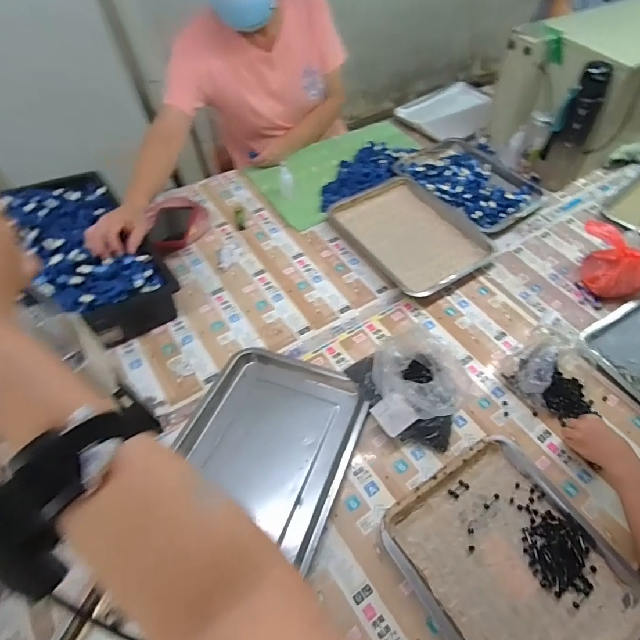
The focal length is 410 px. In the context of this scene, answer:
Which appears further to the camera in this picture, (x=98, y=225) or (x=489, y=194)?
(x=489, y=194)

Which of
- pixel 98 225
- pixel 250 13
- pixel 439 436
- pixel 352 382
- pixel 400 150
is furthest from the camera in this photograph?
pixel 400 150

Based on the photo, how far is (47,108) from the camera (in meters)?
1.475

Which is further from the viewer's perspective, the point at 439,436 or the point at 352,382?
the point at 352,382

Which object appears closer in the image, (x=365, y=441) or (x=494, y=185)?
(x=365, y=441)

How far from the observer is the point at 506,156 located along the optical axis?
42.13 inches

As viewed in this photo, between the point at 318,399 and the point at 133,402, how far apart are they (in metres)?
0.288

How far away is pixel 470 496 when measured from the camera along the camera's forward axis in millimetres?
580

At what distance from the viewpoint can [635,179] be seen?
1.008 metres

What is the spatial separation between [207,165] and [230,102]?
99.3 cm

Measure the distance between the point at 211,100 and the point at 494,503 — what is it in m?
1.027

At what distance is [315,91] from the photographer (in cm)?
112.2

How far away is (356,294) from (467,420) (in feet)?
1.131

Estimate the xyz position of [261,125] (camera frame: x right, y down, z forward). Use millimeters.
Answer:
(-135, -489, 1111)

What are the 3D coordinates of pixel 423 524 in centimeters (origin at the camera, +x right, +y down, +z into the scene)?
(15.4, 30.0, 56.1)

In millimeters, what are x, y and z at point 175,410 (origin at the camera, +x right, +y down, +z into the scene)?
(-234, 155, 715)

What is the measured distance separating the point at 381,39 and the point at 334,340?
1.976 metres

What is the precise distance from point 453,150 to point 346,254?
480 mm

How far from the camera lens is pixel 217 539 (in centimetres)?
21.3

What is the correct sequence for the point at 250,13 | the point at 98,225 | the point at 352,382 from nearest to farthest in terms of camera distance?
the point at 352,382 → the point at 98,225 → the point at 250,13

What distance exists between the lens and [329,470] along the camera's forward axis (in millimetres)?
632

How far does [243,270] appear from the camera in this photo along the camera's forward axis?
0.889 meters

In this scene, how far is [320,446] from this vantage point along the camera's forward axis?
25.68 inches
